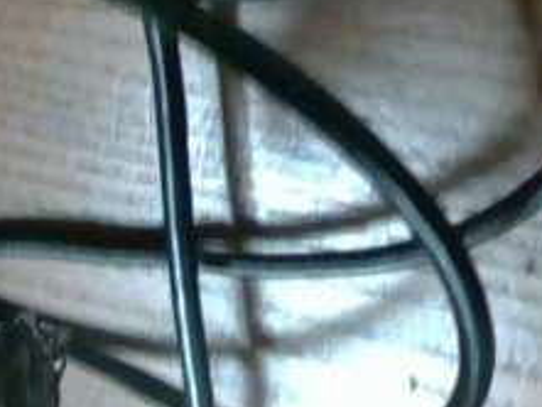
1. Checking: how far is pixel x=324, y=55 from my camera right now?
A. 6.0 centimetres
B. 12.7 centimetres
B
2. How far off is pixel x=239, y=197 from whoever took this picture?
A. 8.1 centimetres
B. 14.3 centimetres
B
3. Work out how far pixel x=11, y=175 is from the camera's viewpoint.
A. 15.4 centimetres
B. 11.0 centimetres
A
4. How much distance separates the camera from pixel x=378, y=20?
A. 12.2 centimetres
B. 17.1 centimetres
A
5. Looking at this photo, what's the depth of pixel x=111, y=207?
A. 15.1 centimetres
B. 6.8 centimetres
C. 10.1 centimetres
A
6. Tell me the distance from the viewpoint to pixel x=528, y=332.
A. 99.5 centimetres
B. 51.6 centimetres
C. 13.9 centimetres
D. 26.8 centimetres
C
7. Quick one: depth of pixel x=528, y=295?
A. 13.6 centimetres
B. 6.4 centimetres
A
